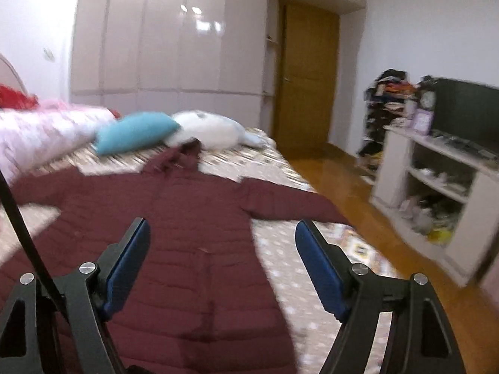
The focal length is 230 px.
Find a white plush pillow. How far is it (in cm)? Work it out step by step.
Pixel: (217, 131)
Opposite edges: (180, 128), (244, 133)
Span in the image = √((244 - 180)² + (133 - 128)²) = 64 px
Real span ≈ 31.6 cm
Depth = focal length · real span / span in the image = 230 · 31.6 / 64 = 113.6 cm
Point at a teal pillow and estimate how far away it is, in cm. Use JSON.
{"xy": [138, 130], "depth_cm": 100.3}
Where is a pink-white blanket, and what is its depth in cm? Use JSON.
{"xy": [46, 130], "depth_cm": 78.6}
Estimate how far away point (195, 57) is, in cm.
212.0
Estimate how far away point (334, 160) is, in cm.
279.4
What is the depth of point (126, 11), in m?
1.869
